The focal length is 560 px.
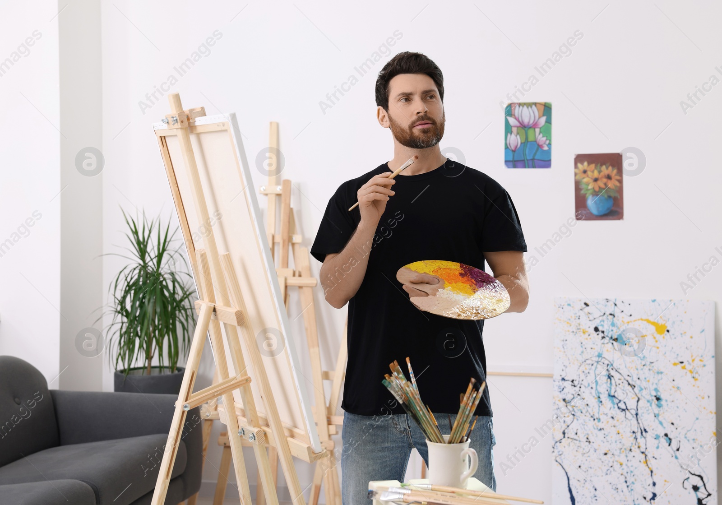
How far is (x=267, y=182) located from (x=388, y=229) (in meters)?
1.60

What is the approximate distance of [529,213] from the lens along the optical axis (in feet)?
9.07

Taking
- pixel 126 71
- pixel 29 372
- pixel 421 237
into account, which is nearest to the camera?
pixel 421 237

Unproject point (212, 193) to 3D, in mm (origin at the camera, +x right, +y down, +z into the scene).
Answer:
(-405, -160, 1541)

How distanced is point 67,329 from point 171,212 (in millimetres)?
798

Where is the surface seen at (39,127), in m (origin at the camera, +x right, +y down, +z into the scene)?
(-1.64, -0.64, 2.88)

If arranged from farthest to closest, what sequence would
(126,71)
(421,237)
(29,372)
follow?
(126,71) > (29,372) > (421,237)

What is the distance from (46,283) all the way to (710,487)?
3.29 metres

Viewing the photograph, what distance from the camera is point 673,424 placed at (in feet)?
8.39

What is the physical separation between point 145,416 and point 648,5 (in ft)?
9.92

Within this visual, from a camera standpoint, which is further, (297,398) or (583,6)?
(583,6)

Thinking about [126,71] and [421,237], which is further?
[126,71]

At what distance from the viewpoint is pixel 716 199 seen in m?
2.63

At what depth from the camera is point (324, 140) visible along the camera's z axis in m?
2.92

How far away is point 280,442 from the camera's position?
1.49 meters

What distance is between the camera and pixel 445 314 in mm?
1238

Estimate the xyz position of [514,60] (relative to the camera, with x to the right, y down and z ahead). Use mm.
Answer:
(753, -945, 2775)

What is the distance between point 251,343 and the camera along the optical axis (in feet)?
4.96

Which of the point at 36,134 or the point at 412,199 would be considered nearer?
the point at 412,199

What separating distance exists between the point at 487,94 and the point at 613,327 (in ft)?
4.18

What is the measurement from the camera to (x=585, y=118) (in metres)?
2.73

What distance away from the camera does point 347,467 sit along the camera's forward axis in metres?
1.41

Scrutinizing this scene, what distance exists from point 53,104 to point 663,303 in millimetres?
3151
